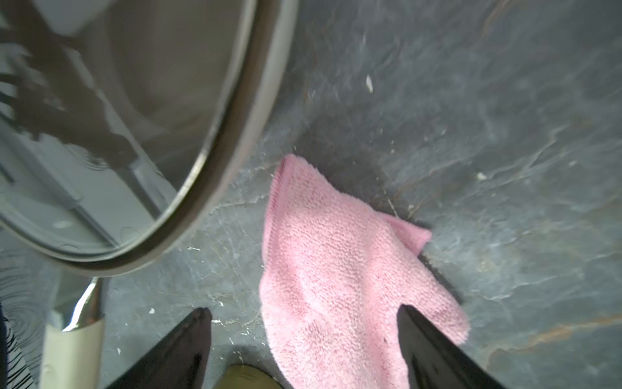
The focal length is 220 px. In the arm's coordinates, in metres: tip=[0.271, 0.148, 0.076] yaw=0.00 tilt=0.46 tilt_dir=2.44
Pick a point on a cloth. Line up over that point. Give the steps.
Cloth: at (336, 252)
Where the gripper would land: (328, 273)
Offset right in the image ≈ 0.004 m
Offset up in the image ≈ 0.012 m
Image right, in the arm's axes = (cos(yaw), sin(yaw)) = (cos(0.00), sin(0.00)) = (1.000, 0.000)
Image up, in the arm's axes = (-sin(yaw), cos(yaw)) = (0.000, 1.000)
Move = offset right * image right + offset up * image up = 0.004 * (1.000, 0.000) + 0.012 * (0.000, 1.000) = (0.004, 0.012) m
Target = tip + move = (0.271, 0.148) + (0.004, 0.012) = (0.275, 0.160) m
Distance to move = sqrt(0.004^2 + 0.012^2) = 0.013 m
Lined up before moving (within 0.02 m)? 0.013 < 0.02, so yes
